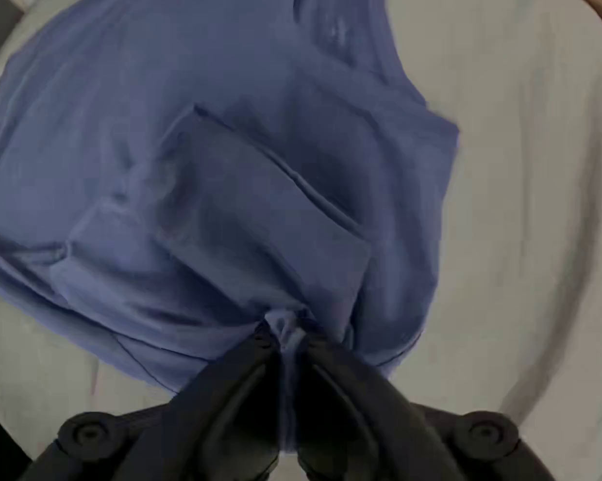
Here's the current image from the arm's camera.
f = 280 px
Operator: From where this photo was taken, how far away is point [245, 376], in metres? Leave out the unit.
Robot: 0.073
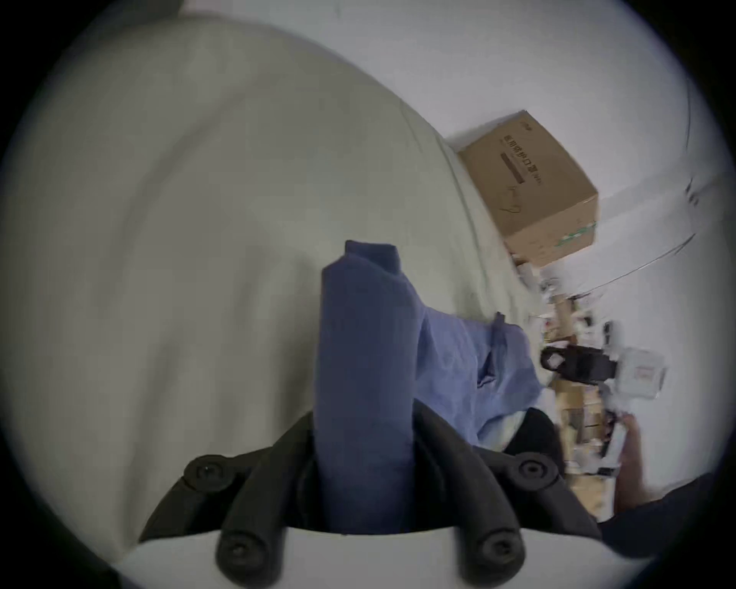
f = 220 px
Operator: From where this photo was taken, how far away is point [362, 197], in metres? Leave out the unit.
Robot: 0.223
